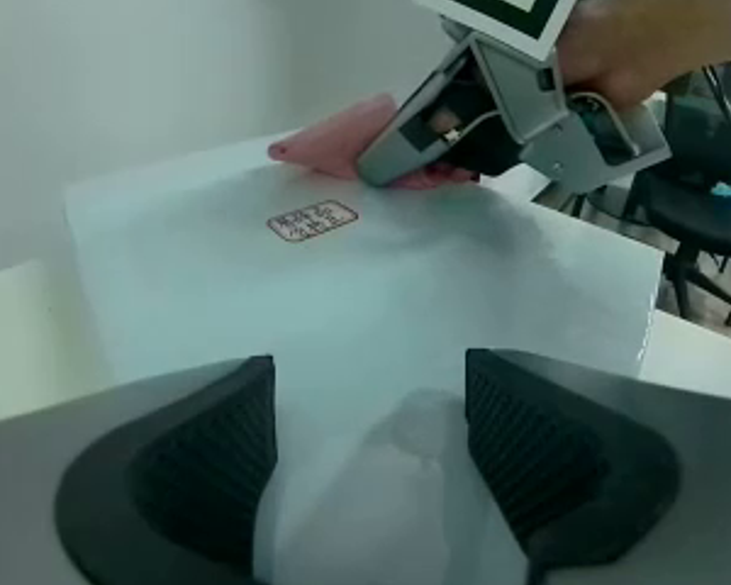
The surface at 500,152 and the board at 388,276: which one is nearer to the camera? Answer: The board at 388,276.
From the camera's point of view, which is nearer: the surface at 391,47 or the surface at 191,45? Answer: The surface at 191,45.
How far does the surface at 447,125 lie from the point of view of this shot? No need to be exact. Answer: 17 cm.
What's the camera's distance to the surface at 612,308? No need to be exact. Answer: 13 cm.
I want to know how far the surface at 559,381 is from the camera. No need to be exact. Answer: 7 cm.
